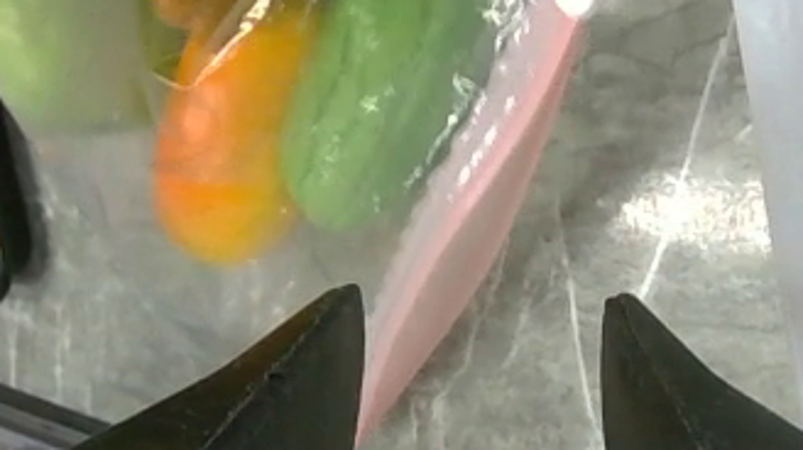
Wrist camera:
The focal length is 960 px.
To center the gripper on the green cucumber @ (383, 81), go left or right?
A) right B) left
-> B
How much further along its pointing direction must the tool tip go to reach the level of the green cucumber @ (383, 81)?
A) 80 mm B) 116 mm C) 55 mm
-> B
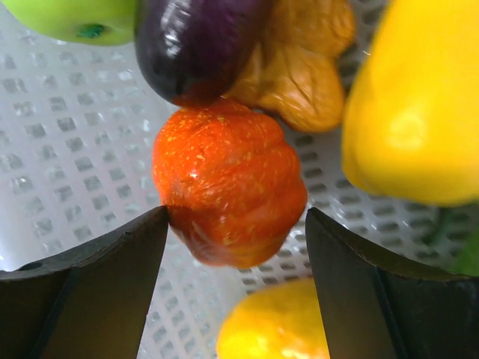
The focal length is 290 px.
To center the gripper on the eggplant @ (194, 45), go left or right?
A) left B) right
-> A
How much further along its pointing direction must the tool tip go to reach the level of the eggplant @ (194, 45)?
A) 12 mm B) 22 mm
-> A
